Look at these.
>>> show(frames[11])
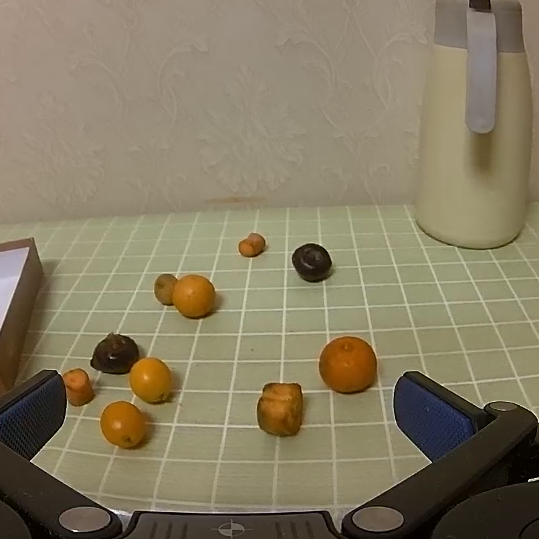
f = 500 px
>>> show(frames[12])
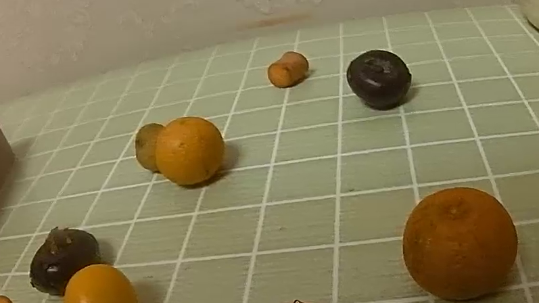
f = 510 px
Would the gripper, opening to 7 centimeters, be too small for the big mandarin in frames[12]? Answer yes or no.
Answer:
no
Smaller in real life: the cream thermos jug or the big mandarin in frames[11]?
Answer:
the big mandarin
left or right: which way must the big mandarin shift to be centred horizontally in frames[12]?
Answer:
left
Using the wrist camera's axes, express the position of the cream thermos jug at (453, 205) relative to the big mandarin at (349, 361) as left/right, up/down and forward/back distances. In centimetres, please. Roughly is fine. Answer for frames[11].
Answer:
15 centimeters right, 13 centimeters up and 15 centimeters forward
